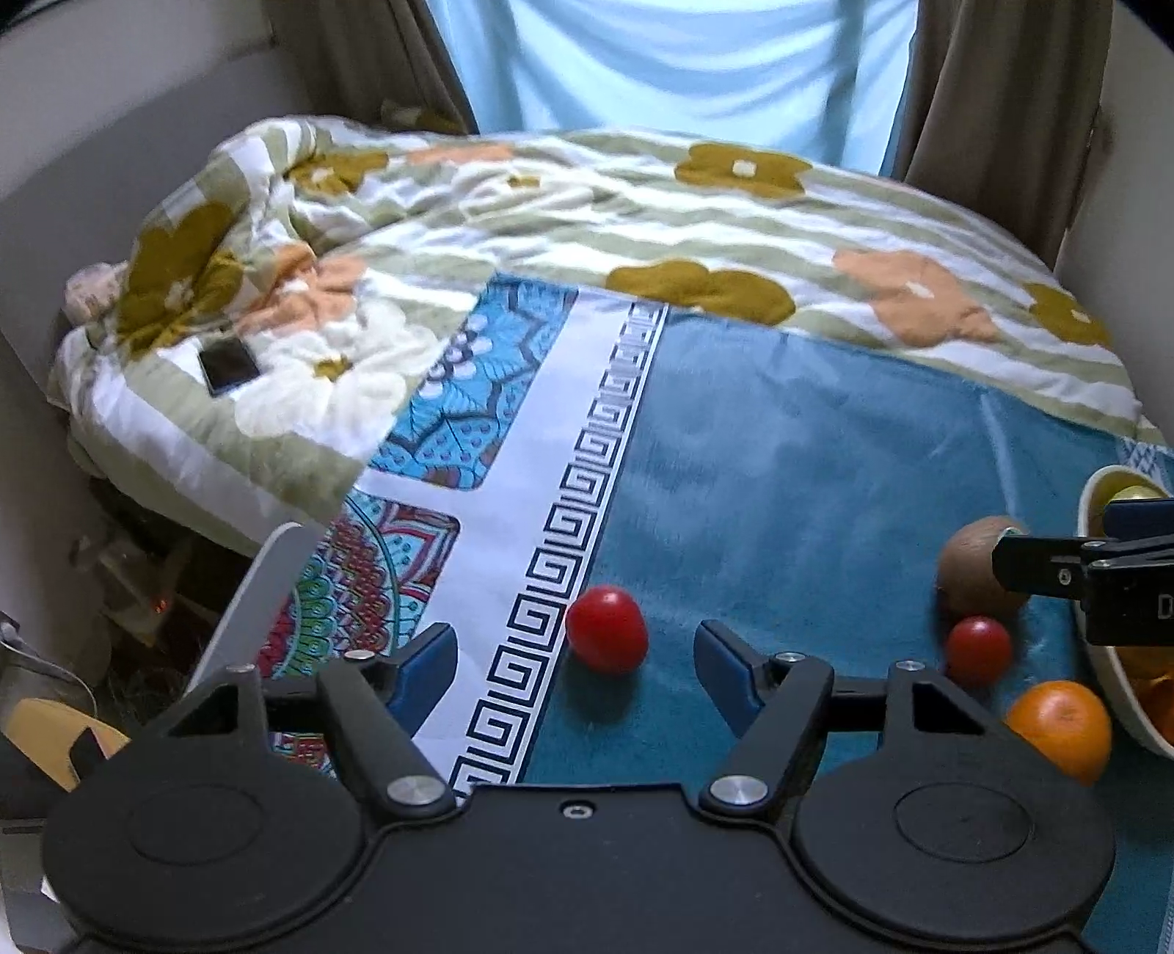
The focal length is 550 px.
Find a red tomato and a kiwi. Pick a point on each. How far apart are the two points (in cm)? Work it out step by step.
Red tomato: at (606, 639), depth ≈ 20.5 cm
Kiwi: at (973, 566), depth ≈ 20.3 cm
Offset in the image plane ≈ 17.2 cm
Depth offset = 20.5 − 20.3 = 0.2 cm
Distance = √(offset in the image plane² + depth offset²) = √(17.2² + 0.2²) = 17.2 cm
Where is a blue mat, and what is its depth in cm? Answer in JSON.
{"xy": [771, 470], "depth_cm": 27.4}
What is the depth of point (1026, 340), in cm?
64.1
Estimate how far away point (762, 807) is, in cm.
5.8
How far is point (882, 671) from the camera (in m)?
0.21
